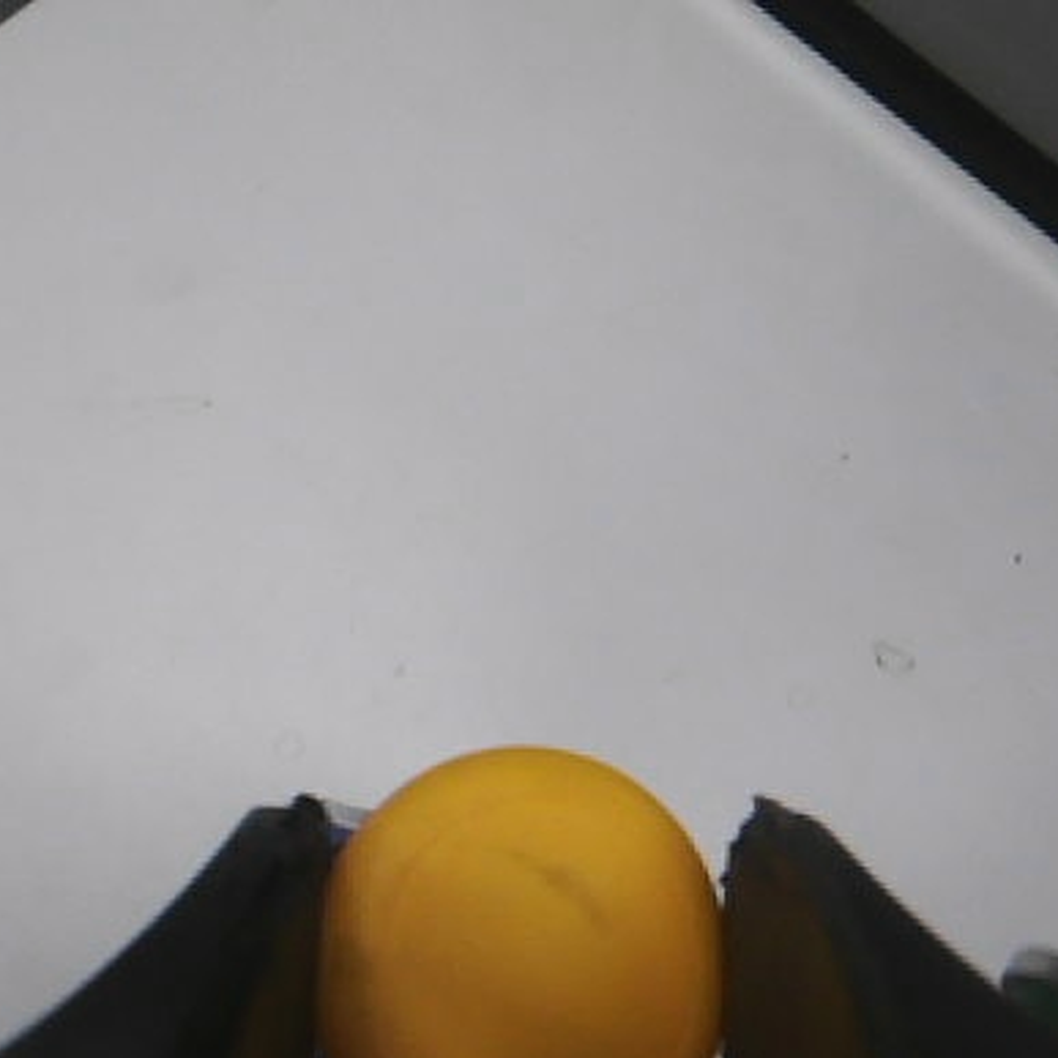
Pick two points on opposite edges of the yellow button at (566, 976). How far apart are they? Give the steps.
Actual span ~ 3.5 cm
Edge pixels: (321, 965), (719, 984)
Span in the image = sqrt((719 - 321)**2 + (984 - 965)**2) = 398 px
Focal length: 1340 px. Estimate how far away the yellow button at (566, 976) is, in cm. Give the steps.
Depth = focal length * actual span / span in the image = 1340 * 3.5 / 398 = 11.8 cm
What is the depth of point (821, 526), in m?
0.289
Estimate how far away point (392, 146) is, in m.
0.297
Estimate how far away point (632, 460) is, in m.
0.286
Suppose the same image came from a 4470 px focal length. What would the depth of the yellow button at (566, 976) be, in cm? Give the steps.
Depth = focal length * actual span / span in the image = 4470 * 3.5 / 398 = 39.3 cm
